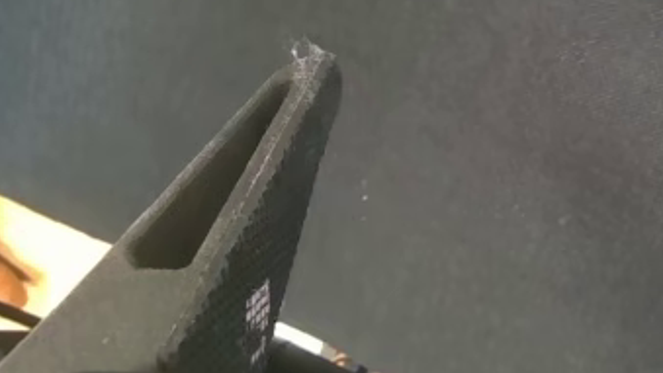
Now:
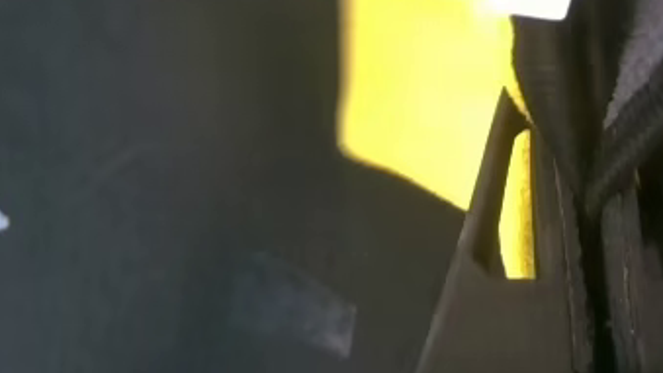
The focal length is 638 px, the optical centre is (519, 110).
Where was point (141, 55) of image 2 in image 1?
out of view
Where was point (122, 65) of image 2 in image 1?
out of view
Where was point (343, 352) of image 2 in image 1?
out of view
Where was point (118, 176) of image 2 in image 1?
out of view
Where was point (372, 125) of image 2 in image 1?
out of view
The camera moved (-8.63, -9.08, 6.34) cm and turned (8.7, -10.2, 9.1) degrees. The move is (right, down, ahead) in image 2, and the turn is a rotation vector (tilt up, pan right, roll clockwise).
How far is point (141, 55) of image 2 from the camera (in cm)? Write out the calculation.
In image 1: out of view, so can't triangulate
Estimated depth ≈ 26.5 cm
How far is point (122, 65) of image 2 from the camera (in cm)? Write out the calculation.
In image 1: out of view, so can't triangulate
Estimated depth ≈ 27.0 cm
